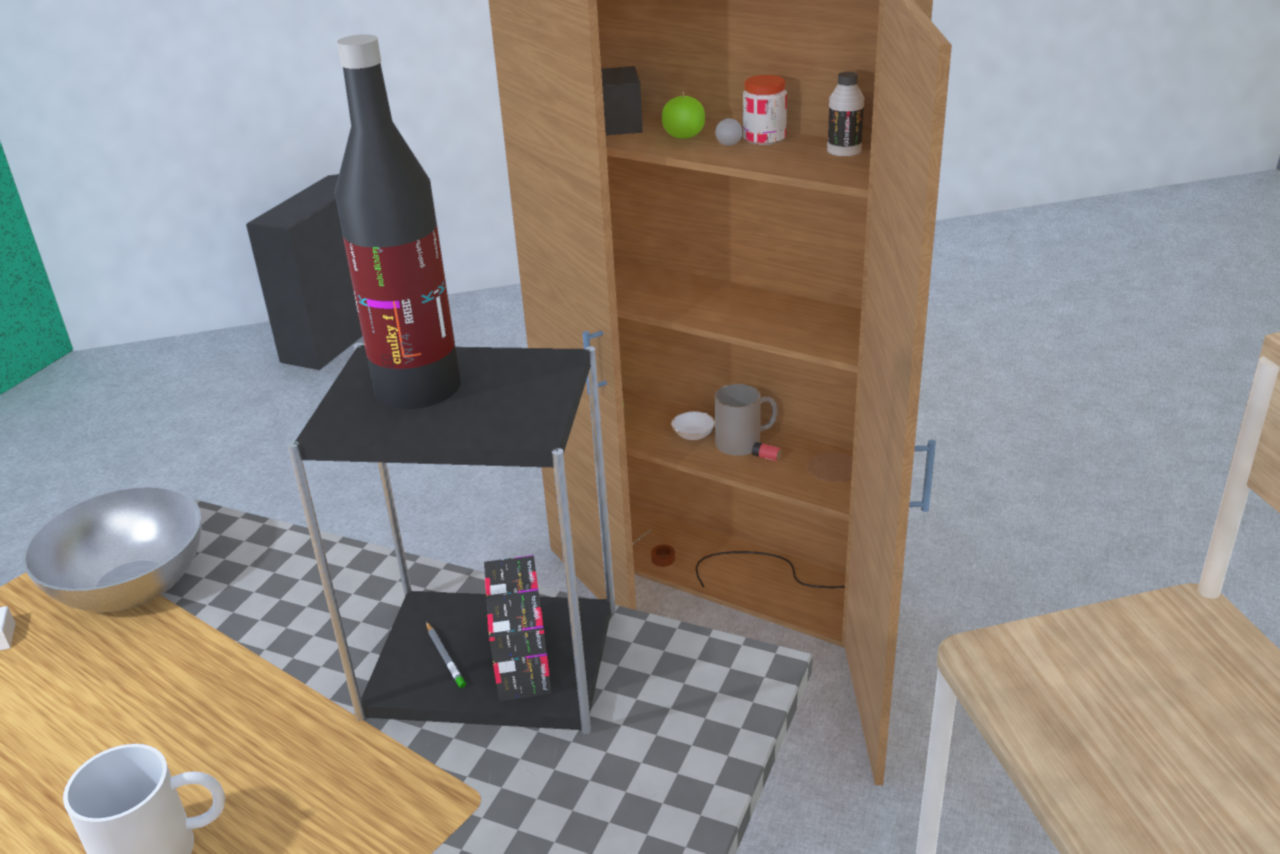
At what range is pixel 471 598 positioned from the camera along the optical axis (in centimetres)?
126.3

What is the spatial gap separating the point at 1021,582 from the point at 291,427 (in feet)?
5.794

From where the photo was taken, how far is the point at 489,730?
112.5cm

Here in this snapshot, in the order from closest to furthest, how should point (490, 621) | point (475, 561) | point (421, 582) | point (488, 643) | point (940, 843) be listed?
point (490, 621), point (488, 643), point (421, 582), point (940, 843), point (475, 561)

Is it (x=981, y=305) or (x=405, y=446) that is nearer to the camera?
(x=405, y=446)

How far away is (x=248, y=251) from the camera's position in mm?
3337

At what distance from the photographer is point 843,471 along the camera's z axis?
2.145m

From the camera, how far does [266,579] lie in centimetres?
133.2

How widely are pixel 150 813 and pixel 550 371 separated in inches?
19.39

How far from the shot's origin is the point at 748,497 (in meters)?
2.401

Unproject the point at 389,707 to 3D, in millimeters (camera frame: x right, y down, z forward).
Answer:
(-240, 269, 1134)

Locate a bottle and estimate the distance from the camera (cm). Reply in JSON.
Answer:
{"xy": [392, 245], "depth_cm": 93.2}

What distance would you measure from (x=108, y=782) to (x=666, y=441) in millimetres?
1375

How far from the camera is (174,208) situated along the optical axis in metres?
3.226

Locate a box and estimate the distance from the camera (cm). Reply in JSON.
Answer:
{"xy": [516, 628], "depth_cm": 109.6}

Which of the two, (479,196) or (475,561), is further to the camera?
(479,196)

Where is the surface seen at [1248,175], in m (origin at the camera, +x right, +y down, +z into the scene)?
(2.073, -0.857, 4.031)

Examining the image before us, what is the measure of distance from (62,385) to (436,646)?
243.8cm

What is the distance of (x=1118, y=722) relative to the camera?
4.671 feet
